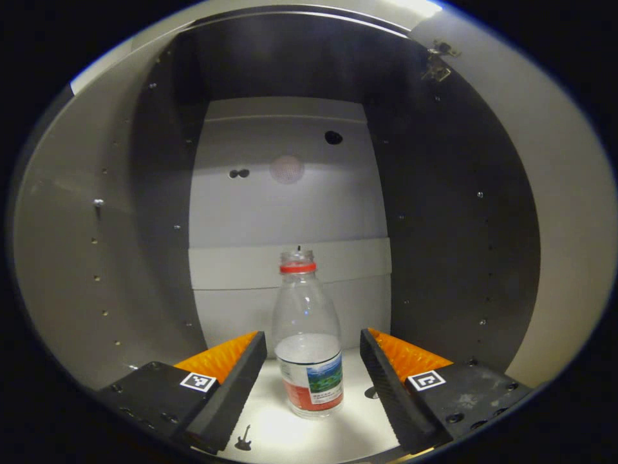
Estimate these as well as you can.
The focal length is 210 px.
**Which is the more faraway one, the spot at pixel column 376, row 225 or the spot at pixel column 241, row 260?
A: the spot at pixel column 241, row 260
B: the spot at pixel column 376, row 225**
B

**Please report the distance between the lens and the spot at pixel column 228, row 211.
A: 12.5 in
B: 5.7 in**
A

**Tell me the distance between the spot at pixel column 218, row 119 and the spot at pixel column 228, row 211.
A: 6.0 in
B: 9.2 in**
B

**how far away is the spot at pixel column 316, row 191 from the camera in this shot
A: 7.3 in
B: 25.9 in
C: 13.8 in
D: 3.9 in**
C

**Quick one: depth of the spot at pixel column 479, row 228?
A: 6.6 in
B: 4.4 in**
A

**What's the z-distance of the spot at pixel column 218, row 119 from the camera?
A: 13.2 in
B: 27.8 in
C: 6.3 in
D: 58.5 in**
A

**Depth reading at the spot at pixel column 207, row 273?
A: 11.5 in
B: 23.5 in
C: 5.6 in**
A

